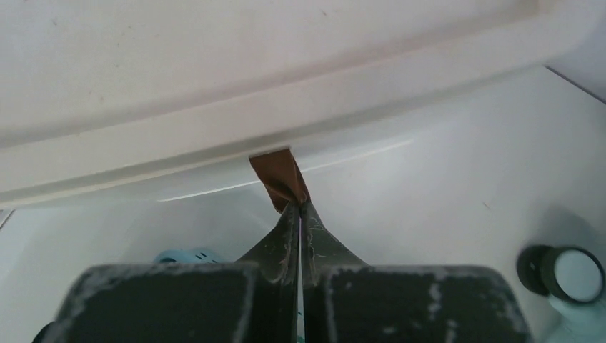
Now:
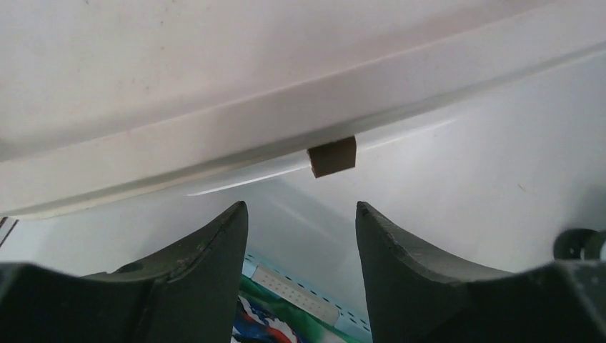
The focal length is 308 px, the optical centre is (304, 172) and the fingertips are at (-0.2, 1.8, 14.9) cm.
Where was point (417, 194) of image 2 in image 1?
[387, 211]
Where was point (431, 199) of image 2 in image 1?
[401, 216]
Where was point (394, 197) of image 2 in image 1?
[364, 214]
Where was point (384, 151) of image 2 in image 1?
[355, 170]
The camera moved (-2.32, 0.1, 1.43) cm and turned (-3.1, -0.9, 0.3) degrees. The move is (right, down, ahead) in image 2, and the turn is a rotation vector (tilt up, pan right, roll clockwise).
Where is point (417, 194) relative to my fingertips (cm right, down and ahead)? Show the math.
Match in image 1: (387, 211)
Lens distortion: small
Corrected for the turn = (387, 211) rotated by (3.1, 0.9, -0.3) degrees = (392, 194)
Parallax in x = 392 - 417 = -25 px
Pixels from centre = 392 - 304 = 88 px
Depth = (focal length × move right - pixels from centre × move ahead) / parallax = (308 × (-2.32) - 88 × 1.43) / (-25) = (-714.56 - 125.84) / (-25) = -840.4 / (-25) = 33.6 cm
Right of the camera = (x - centre x) × depth / focal length = (417 - 304) × 33.6 / 308 = 12.3 cm
Down from the camera = (y - centre y) × depth / focal length = (194 - 172) × 33.6 / 308 = 2.4 cm
Offset = (right, down, depth) - fingertips = (12.3, 2.4, 33.6) - (-0.2, 1.8, 14.9) = (12.5, 0.6, 18.7) cm
Would the fingertips close on that exact spot? no
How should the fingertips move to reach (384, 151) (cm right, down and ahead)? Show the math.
Match in image 1: (355, 170)
Lens distortion: small
Corrected for the turn = (355, 170) rotated by (3.1, 0.9, -0.3) degrees = (360, 153)
Parallax in x = 360 - 384 = -24 px
Pixels from centre = 360 - 304 = 56 px
Depth = (focal length × move right - pixels from centre × move ahead) / parallax = (308 × (-2.32) - 56 × 1.43) / (-24) = (-714.56 - 80.08) / (-24) = -794.64 / (-24) = 33.1 cm
Right of the camera = (x - centre x) × depth / focal length = (384 - 304) × 33.1 / 308 = 8.6 cm
Down from the camera = (y - centre y) × depth / focal length = (151 - 172) × 33.1 / 308 = -2.3 cm
Offset = (right, down, depth) - fingertips = (8.6, -2.3, 33.1) - (-0.2, 1.8, 14.9) = (8.8, -4.1, 18.2) cm
Would the fingertips close on that exact spot? no
